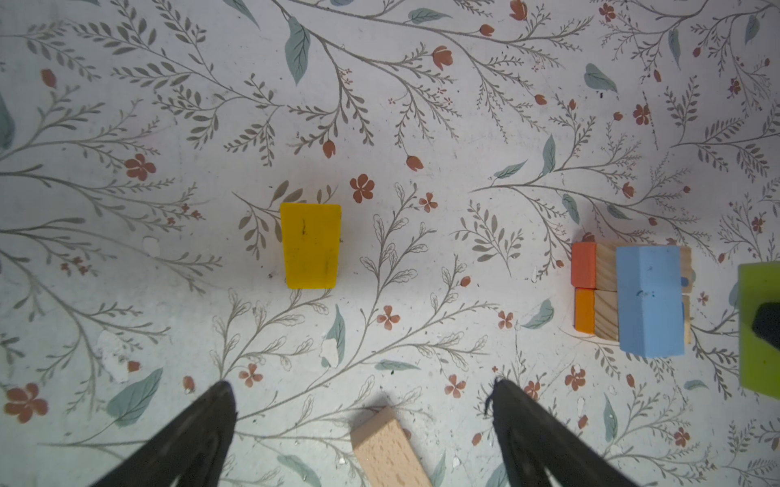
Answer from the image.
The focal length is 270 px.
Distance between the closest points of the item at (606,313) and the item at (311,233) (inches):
6.8 inches
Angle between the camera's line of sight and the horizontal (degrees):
75 degrees
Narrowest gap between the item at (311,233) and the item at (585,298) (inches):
6.8 inches
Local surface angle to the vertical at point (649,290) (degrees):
86 degrees
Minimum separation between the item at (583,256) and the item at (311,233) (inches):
6.7 inches
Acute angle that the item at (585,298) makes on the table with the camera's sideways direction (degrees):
87 degrees
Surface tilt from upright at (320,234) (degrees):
45 degrees
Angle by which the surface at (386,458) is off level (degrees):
1 degree
